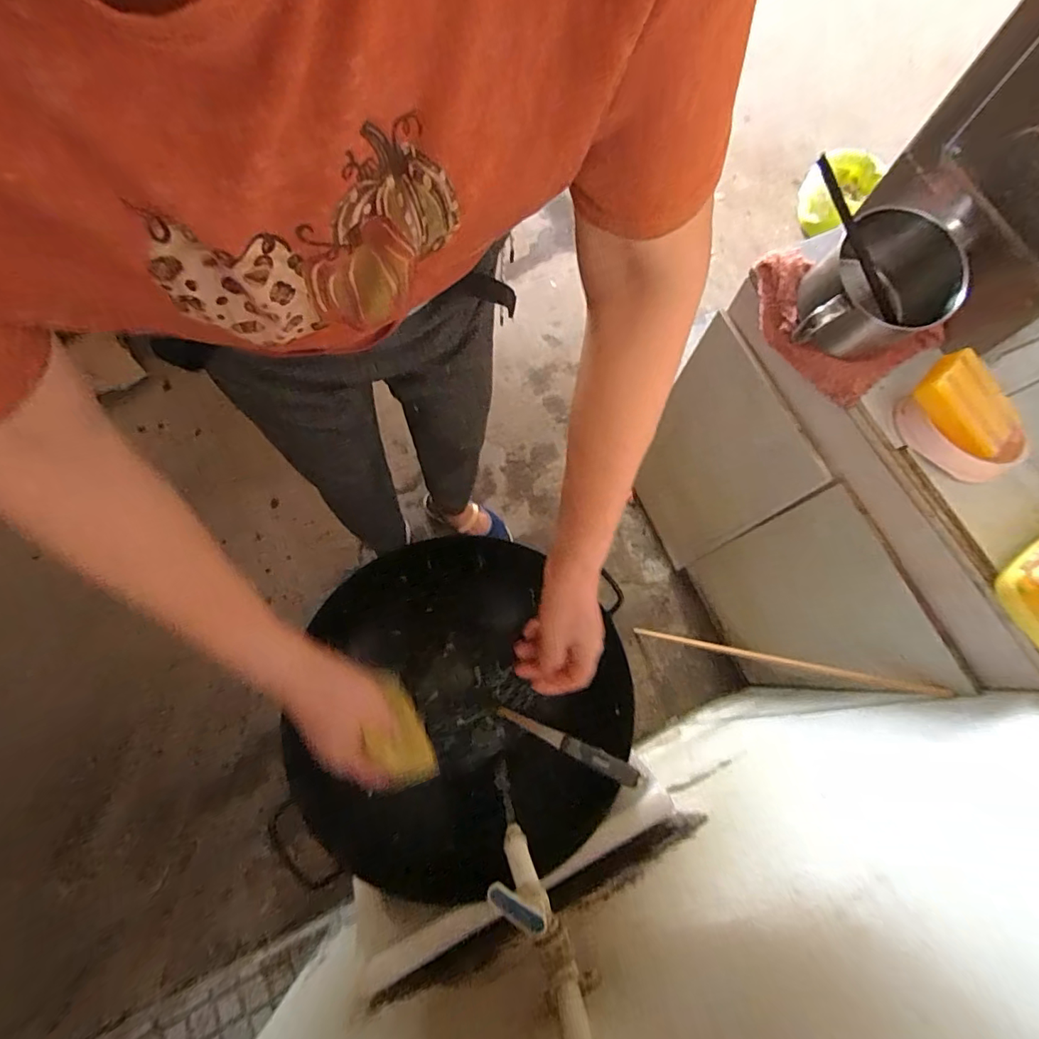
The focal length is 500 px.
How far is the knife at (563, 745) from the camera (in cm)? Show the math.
Edge pixels: (500, 706), (638, 783)
Actual size parallel to the image plane ≈ 21.5 cm
Size in the image = √((638 − 500)² + (783 − 706)²) = 158 px
Depth = focal length × actual size ÷ size in the image = 500 × 21.5 ÷ 158 = 68.0 cm
